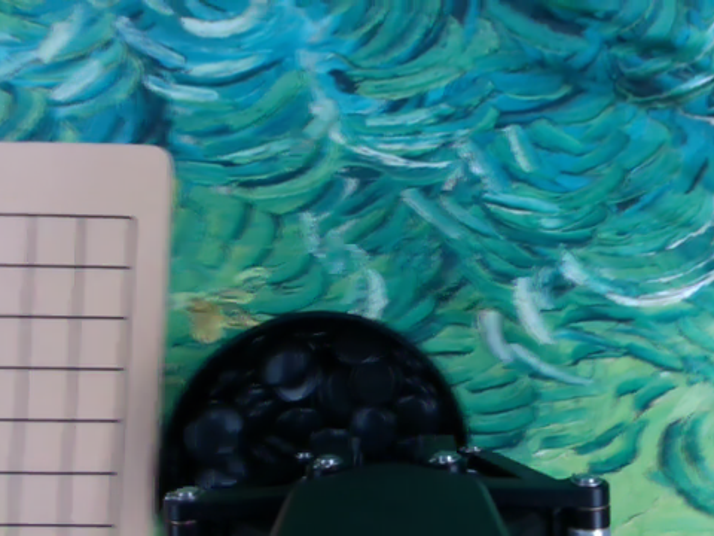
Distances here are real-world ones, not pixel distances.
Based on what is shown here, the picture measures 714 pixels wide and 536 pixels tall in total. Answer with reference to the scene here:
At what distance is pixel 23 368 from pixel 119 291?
0.056 meters

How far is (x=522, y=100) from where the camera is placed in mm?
336

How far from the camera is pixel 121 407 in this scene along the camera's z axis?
323 mm

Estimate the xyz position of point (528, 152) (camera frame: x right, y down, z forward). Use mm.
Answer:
(86, -58, 333)

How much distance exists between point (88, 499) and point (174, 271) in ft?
0.369

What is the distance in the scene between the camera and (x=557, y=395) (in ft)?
1.069

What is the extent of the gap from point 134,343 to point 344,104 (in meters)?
0.153

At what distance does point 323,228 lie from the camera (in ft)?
1.083

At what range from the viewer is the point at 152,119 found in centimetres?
33.2

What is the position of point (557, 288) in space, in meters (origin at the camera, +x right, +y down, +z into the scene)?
(0.099, 0.010, 0.330)

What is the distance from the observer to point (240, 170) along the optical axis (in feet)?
1.086

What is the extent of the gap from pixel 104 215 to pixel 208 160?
0.056 metres

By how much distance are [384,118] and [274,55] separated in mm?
62

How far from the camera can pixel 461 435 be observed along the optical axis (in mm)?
282

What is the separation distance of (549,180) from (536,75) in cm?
5.4

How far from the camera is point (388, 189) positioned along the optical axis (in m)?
0.332

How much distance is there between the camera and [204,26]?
0.335 meters

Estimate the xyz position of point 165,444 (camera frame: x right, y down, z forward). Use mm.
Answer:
(-79, 73, 281)
